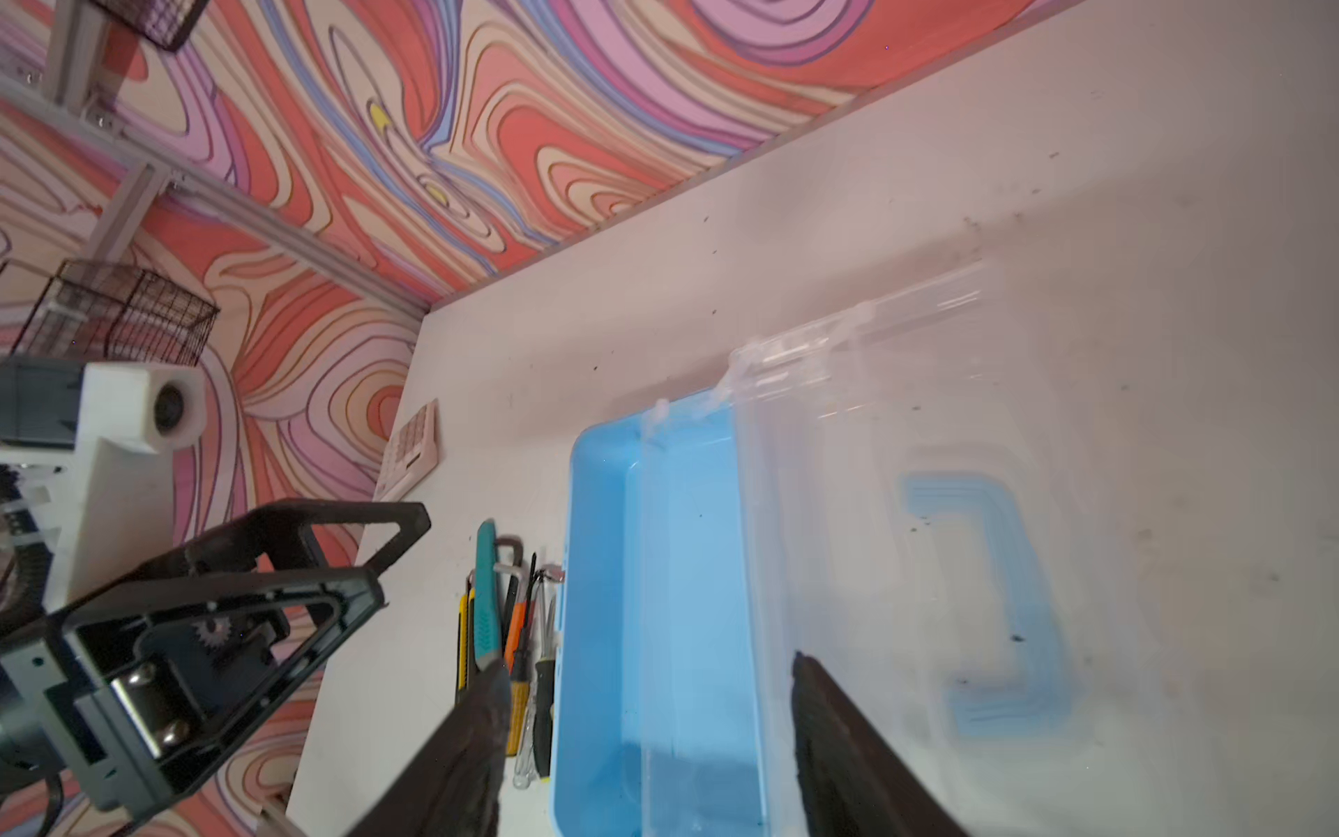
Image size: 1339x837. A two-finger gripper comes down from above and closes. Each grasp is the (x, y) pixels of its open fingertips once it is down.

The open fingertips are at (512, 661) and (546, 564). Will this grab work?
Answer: Yes

